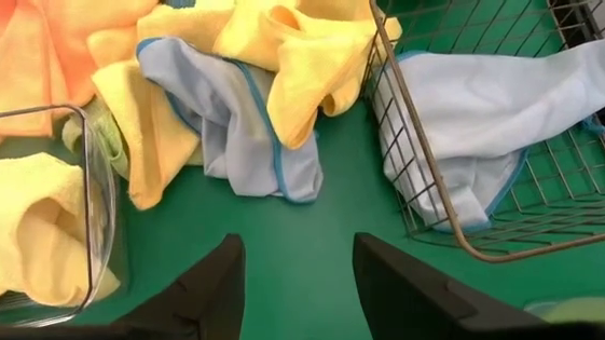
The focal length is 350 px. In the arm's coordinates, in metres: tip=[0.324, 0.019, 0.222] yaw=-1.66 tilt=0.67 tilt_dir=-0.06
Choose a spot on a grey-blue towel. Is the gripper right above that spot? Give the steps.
Grey-blue towel: pixel (503, 120)
Where the gripper would land: (281, 291)
Gap right in the image ~ 0.203 m
Gap up in the image ~ 0.149 m
Image right, in the arm's axes = (cos(yaw), sin(yaw)) = (cos(-1.66), sin(-1.66)) = (-0.089, -0.996)
Image up, in the arm's axes = (-sin(yaw), cos(yaw)) = (0.996, -0.089)
Move = gap right * image right + gap up * image up = 0.203 * (-0.089, -0.996) + 0.149 * (0.996, -0.089) = (0.130, -0.215) m
Target = tip + move = (0.324, 0.019) + (0.130, -0.215) = (0.454, -0.196) m
Distance to move = sqrt(0.130**2 + (-0.215)**2) = 0.251 m
Lined up (within 0.02 m)? 0.251 >= 0.02, so no
